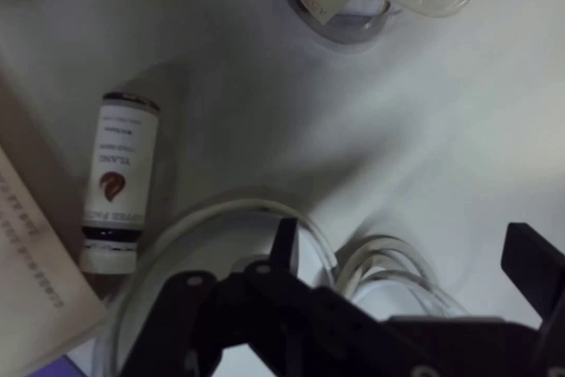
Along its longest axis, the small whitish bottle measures eight centimetres.
